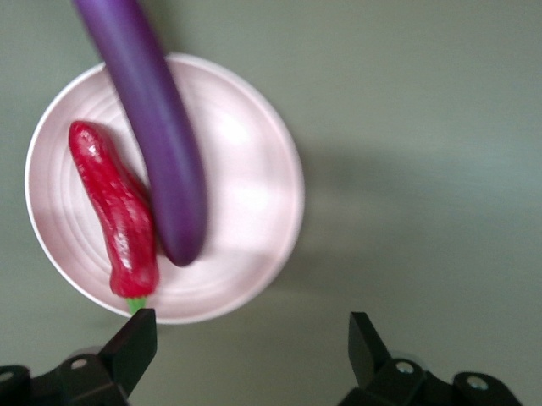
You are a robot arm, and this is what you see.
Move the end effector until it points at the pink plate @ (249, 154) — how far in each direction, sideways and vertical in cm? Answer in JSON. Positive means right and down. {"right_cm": -0.8, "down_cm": -9.4}
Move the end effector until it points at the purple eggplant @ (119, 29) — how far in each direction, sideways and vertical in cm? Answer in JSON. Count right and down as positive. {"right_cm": -7.6, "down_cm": -16.0}
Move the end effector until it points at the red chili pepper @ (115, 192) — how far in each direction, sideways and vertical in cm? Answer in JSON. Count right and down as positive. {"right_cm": -10.0, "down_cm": -6.6}
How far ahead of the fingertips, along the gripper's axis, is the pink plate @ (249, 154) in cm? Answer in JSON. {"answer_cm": 9.5}
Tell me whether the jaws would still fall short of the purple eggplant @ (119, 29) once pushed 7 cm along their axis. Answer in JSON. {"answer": false}
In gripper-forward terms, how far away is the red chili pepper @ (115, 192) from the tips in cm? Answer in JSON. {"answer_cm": 7.0}
